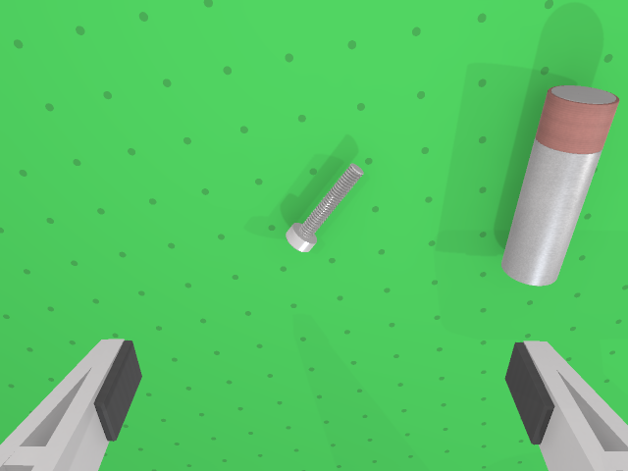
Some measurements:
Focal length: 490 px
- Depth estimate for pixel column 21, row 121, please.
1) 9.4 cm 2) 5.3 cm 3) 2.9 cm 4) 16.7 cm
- 4
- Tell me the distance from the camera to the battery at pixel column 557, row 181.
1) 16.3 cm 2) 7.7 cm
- 1
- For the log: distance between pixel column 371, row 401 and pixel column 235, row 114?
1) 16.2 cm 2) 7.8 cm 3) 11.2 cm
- 1
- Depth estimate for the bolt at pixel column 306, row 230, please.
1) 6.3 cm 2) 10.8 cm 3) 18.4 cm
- 3
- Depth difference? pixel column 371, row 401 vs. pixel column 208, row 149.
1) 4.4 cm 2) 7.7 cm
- 2
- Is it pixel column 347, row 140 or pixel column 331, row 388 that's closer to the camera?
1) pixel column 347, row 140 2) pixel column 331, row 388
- 1
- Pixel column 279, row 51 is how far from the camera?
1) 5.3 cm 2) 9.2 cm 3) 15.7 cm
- 3
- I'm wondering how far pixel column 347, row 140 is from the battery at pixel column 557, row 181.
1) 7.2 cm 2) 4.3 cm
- 1
